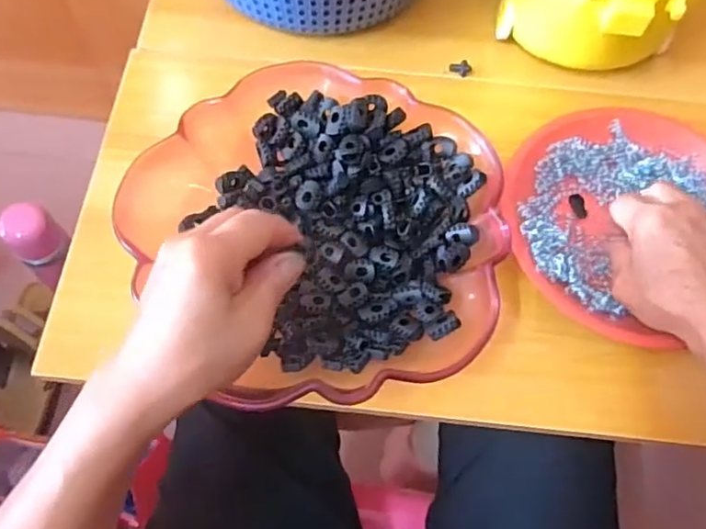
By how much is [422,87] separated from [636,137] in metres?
0.18

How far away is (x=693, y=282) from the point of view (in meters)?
0.34

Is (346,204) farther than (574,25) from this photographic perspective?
No

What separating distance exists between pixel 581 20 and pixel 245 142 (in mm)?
269

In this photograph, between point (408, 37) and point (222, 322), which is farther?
point (408, 37)

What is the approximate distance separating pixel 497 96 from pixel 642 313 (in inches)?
9.45

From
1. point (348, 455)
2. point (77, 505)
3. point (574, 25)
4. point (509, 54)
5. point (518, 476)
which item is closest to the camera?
point (77, 505)

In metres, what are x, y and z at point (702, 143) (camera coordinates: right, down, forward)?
(0.270, -0.092, 0.466)

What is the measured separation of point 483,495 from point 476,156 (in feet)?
0.79

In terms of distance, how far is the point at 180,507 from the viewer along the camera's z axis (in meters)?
0.45

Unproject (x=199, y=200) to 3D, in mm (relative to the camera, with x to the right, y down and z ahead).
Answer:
(-111, -46, 423)

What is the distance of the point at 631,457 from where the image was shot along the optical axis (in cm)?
82.8

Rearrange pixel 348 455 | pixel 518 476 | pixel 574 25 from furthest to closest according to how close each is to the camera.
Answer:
pixel 348 455
pixel 574 25
pixel 518 476

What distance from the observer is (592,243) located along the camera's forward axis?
0.45 m

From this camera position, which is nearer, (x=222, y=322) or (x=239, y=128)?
(x=222, y=322)

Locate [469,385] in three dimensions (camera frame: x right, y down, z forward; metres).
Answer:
(0.081, 0.085, 0.405)

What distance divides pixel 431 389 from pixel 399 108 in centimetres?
20.3

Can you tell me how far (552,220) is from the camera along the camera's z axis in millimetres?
447

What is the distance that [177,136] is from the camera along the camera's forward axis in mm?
402

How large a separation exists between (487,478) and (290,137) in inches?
11.26

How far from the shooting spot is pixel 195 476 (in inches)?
18.04

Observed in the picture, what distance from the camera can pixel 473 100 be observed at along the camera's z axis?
524mm

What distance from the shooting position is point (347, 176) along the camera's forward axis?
0.42 metres
